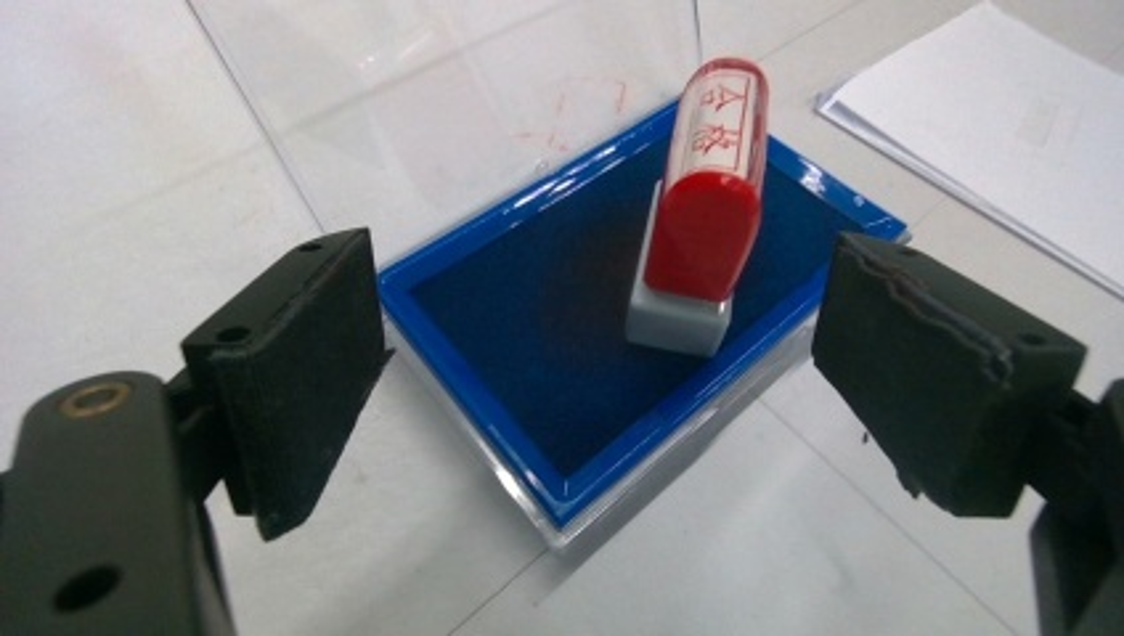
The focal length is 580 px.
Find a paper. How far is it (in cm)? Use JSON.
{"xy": [984, 104], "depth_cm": 21.8}
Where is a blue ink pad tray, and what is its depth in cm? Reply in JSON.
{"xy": [592, 412], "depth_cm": 13.8}
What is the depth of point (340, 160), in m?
0.203
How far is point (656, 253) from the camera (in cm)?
12.3
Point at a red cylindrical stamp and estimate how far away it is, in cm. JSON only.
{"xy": [709, 213], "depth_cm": 10.8}
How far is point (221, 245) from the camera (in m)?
0.182
